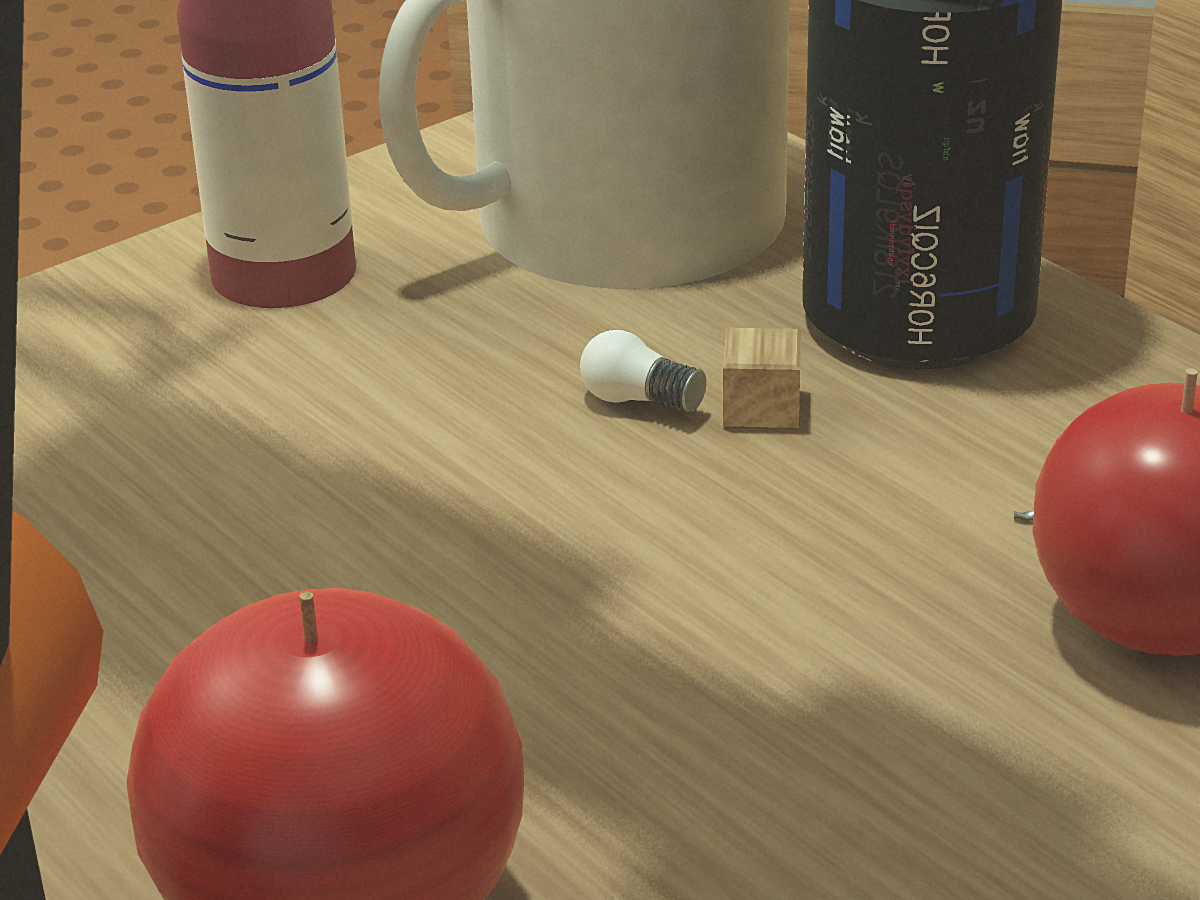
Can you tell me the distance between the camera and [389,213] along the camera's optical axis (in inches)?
29.78

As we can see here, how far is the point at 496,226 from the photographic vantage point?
2.395 feet

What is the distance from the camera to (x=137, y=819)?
47.2 cm

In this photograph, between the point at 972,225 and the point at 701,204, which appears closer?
the point at 972,225

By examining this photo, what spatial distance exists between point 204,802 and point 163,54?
1.97 metres

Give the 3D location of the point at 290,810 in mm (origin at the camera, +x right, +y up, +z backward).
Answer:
(-56, -65, -451)

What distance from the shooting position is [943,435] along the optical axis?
648 mm

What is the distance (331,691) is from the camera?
459mm

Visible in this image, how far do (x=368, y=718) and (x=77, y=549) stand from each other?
7.19 inches

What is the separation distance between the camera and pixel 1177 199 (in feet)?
3.53

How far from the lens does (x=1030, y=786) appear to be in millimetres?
535

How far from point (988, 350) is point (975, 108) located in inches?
2.90

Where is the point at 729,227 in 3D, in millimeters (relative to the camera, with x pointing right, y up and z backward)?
(37, 63, -714)

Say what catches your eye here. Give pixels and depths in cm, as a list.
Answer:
- mug [609, 133]: 68.8 cm
- block [761, 378]: 64.4 cm

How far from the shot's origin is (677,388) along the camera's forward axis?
2.126 ft

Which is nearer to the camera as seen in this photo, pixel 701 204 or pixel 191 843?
pixel 191 843

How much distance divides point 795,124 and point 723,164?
0.95m

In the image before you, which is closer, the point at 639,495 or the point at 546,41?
the point at 639,495
